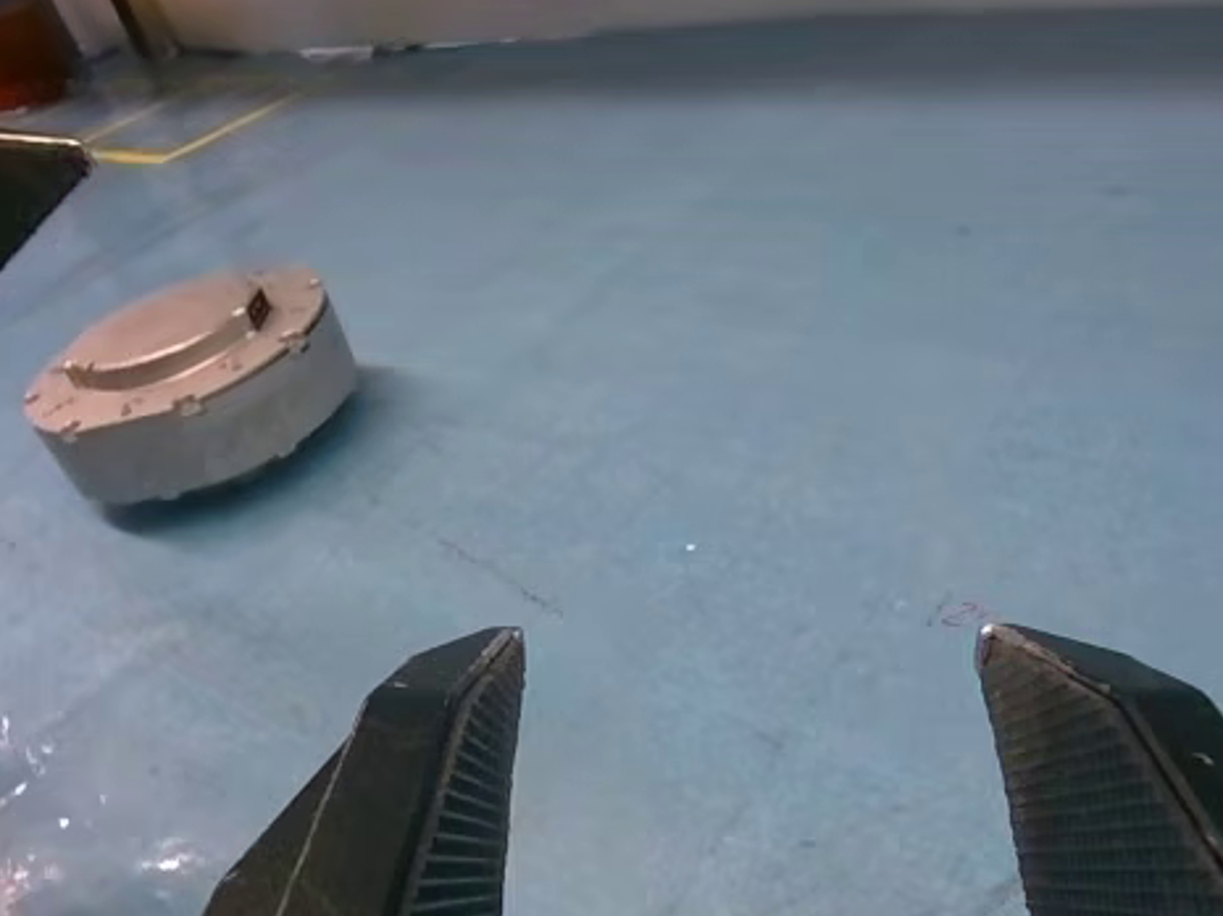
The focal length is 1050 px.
**Measure the width of the motor housing from the image. Answer in inches.**
3.6

